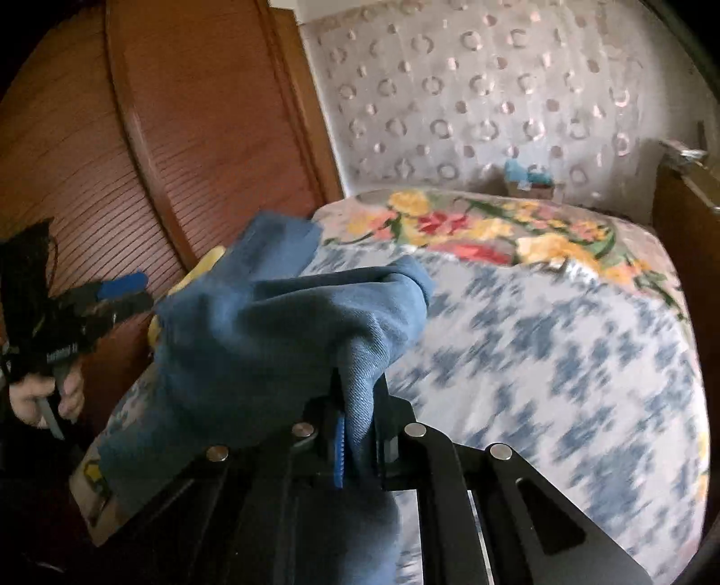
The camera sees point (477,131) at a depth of 1412 millimeters.
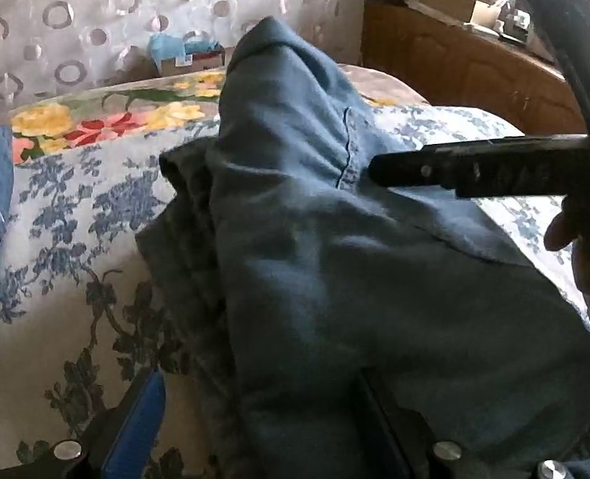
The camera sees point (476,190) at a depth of 138 millimeters.
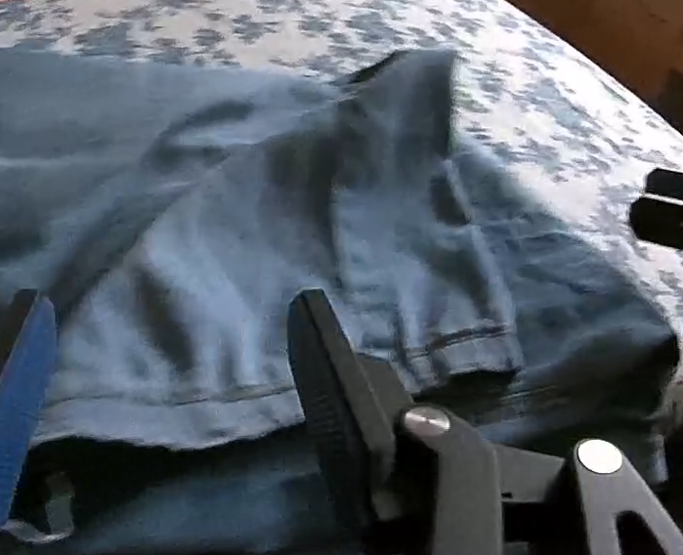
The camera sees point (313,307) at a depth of 109 millimeters.
